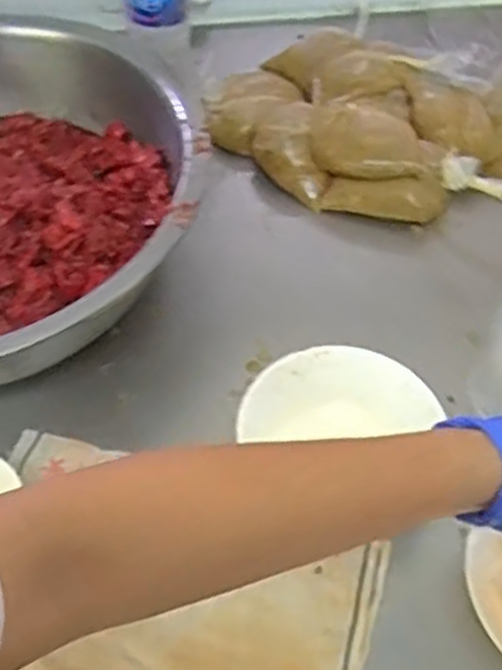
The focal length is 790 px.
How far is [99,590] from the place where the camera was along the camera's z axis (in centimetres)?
32.4

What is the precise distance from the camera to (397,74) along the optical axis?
805 mm

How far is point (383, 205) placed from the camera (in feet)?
2.42

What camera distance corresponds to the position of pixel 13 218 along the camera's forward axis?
2.041ft

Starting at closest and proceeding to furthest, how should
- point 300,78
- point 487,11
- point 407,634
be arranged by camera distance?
point 407,634 → point 300,78 → point 487,11

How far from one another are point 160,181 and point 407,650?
0.42 m

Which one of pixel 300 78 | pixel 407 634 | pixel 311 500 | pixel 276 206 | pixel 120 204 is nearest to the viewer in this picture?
pixel 311 500

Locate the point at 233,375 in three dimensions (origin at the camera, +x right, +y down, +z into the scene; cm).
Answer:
(-1.4, 3.2, 63.8)

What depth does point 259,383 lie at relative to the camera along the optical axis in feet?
1.88

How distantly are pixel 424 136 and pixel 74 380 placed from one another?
0.40 m

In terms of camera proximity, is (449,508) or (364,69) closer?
(449,508)

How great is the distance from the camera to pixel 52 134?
2.493 feet

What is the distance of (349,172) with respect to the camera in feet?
2.37

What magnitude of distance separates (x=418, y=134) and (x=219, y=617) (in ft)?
1.55

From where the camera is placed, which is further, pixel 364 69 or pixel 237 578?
pixel 364 69

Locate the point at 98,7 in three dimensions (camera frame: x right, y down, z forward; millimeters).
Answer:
(-179, -384, 909)

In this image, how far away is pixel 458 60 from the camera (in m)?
0.87

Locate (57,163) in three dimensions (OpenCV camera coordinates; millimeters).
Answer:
(-177, -157, 710)

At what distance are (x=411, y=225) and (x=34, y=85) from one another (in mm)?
387

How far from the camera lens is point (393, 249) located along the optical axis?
72.7cm

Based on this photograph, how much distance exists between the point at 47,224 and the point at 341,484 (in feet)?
1.25

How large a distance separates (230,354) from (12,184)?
0.751 ft

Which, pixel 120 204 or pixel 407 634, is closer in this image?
pixel 407 634
